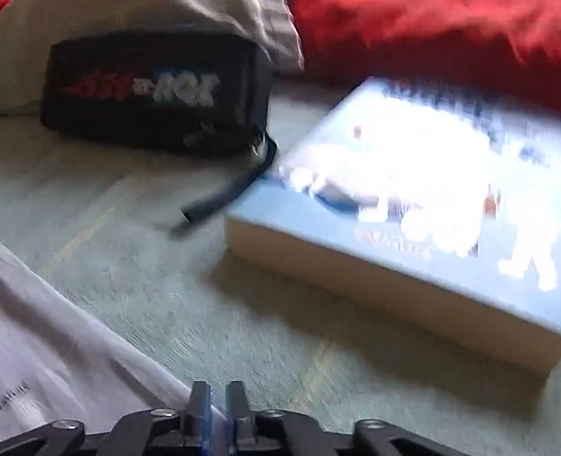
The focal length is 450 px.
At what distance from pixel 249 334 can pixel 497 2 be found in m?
0.47

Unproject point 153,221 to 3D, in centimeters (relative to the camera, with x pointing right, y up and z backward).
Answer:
(-7.6, 0.4, -26.2)

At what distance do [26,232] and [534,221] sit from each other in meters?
0.31

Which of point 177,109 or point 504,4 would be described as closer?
point 177,109

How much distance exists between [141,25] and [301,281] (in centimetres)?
26.5

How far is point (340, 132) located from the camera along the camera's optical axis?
30.5 cm

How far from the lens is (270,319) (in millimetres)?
204

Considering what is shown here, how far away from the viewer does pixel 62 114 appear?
35.2 cm

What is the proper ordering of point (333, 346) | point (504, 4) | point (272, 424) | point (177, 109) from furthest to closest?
point (504, 4) → point (177, 109) → point (333, 346) → point (272, 424)

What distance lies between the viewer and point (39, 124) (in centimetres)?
39.3

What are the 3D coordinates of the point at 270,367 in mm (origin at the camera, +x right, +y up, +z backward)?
(-4, -58, -182)

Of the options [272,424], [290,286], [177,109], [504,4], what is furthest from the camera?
[504,4]

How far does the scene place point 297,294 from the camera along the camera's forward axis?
0.21 m

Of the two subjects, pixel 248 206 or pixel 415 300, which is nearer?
pixel 415 300

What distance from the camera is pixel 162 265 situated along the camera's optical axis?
23.2cm

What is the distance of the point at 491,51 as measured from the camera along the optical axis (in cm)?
36.3

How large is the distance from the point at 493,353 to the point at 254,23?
0.28 m

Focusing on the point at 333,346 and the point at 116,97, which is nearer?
the point at 333,346

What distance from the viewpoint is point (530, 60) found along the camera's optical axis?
1.139 feet

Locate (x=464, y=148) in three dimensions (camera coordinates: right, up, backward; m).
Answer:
(0.126, 0.057, -0.287)

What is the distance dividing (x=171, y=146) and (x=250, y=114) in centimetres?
6.4

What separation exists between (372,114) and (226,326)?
0.21 meters

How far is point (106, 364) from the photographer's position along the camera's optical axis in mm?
178
